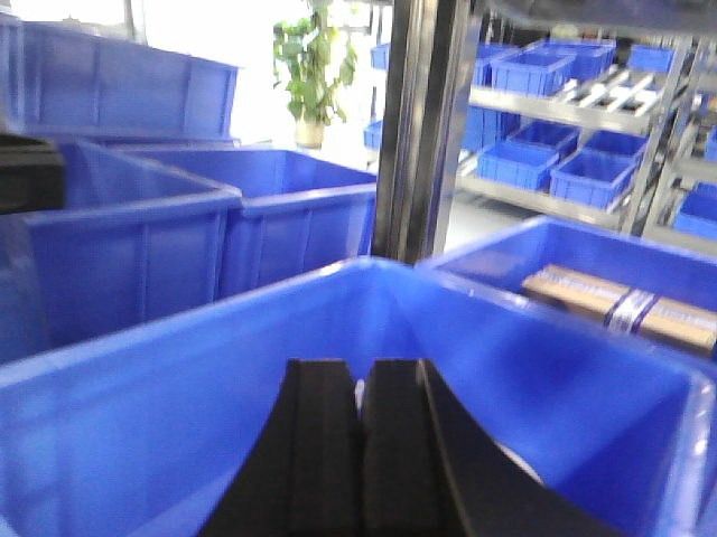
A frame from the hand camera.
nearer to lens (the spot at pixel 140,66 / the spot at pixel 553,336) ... the spot at pixel 553,336
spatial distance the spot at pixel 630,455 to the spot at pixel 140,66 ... 98 cm
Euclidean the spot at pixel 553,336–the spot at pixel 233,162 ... 72 cm
